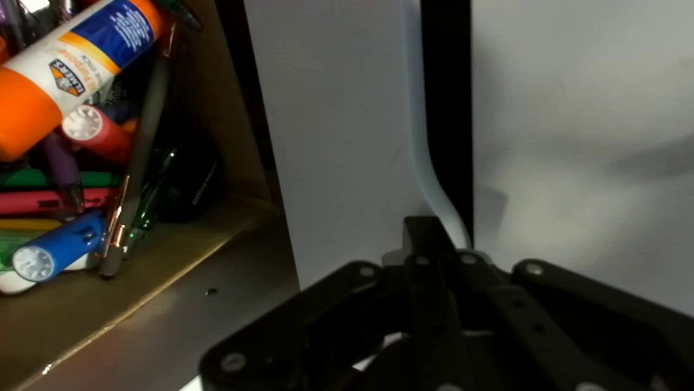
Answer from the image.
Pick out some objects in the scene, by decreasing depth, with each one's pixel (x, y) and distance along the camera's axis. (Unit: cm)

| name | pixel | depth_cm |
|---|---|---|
| gray pen | [156, 92] | 21.2 |
| green pen | [33, 178] | 19.1 |
| purple pen | [65, 170] | 18.9 |
| cardboard box | [43, 326] | 18.5 |
| red marker | [11, 203] | 18.1 |
| red marker | [87, 126] | 18.0 |
| green pen | [10, 240] | 17.8 |
| blue marker | [42, 258] | 17.2 |
| white panel | [341, 83] | 15.8 |
| orange glue stick | [42, 84] | 15.6 |
| white panel | [584, 112] | 13.1 |

